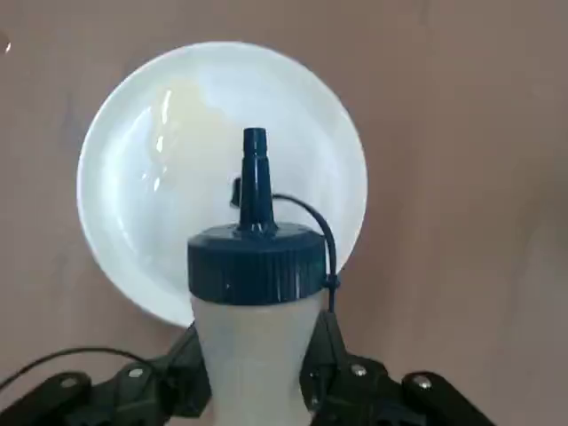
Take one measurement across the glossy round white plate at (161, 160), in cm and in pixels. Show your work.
Real span ≈ 18.0 cm
Edge pixels: (82, 225), (351, 121)
Span in the image = √((351 - 82)² + (225 - 121)²) = 288 px
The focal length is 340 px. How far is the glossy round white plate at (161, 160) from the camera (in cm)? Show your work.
Distance = focal length · real span / span in the image = 340 · 18.0 / 288 = 21.2 cm
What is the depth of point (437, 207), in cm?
29.2
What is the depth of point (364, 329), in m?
0.288
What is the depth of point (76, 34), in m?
0.200
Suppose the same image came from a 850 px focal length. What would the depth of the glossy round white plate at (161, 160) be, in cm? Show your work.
Distance = focal length · real span / span in the image = 850 · 18.0 / 288 = 53.1 cm
